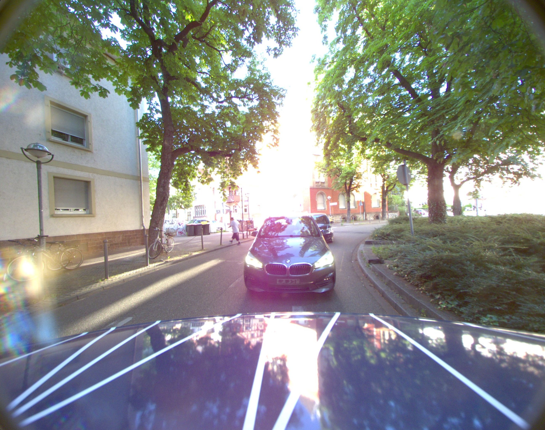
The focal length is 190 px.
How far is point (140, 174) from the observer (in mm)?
10998

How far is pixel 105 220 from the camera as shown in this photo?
9.34 meters

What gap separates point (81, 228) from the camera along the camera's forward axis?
333 inches

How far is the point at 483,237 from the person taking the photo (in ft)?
14.2

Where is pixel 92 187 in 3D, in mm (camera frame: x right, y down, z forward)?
(-8415, -1378, 8881)

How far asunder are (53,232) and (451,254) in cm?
1261

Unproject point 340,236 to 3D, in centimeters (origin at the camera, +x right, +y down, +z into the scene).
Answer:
(463, 136, 1324)

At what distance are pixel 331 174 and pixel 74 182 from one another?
23482 mm

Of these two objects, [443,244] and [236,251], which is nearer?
[443,244]

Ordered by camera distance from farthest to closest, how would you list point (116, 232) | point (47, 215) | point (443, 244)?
point (116, 232) → point (47, 215) → point (443, 244)

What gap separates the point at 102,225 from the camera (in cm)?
925

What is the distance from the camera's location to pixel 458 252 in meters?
3.12

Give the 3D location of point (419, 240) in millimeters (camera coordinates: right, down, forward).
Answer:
(3968, 633, 5200)

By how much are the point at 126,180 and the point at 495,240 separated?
46.3 ft

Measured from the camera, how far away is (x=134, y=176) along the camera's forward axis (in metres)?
10.8

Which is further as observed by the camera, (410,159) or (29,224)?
(410,159)

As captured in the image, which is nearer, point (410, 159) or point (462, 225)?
point (462, 225)

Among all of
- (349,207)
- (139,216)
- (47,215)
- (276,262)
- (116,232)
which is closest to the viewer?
(276,262)

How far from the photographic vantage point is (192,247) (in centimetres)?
1081

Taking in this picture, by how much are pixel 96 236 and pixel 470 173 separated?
85.7 ft

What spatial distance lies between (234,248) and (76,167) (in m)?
7.81

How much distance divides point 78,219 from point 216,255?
614cm

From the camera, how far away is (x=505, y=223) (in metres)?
6.76
